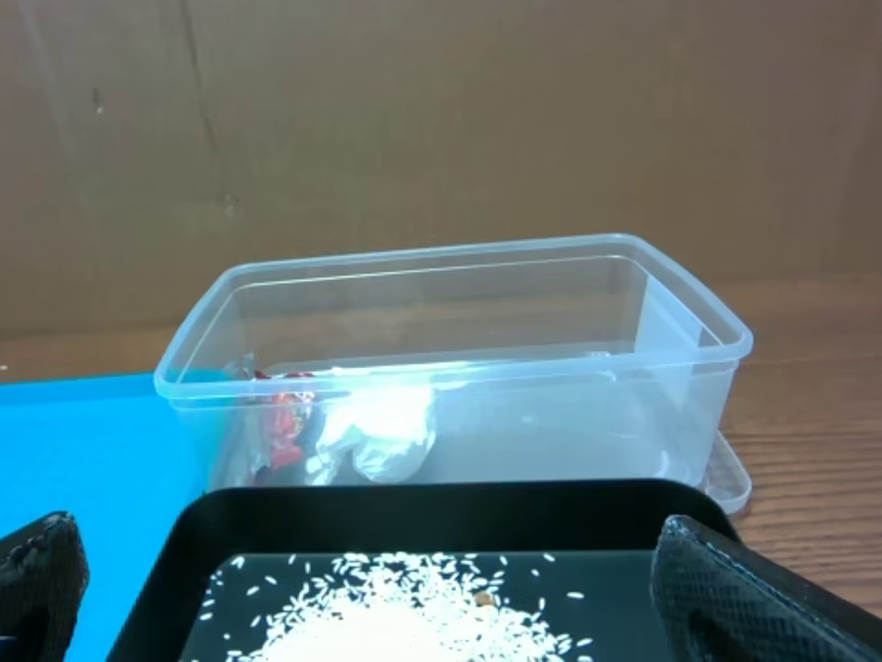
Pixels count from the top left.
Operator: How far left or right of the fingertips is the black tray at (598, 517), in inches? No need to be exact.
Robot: 5 inches to the right
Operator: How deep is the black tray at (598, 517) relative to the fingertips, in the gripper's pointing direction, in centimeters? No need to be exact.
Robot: 17 centimeters
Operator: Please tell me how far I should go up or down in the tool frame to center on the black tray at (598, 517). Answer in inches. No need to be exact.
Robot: 6 inches down
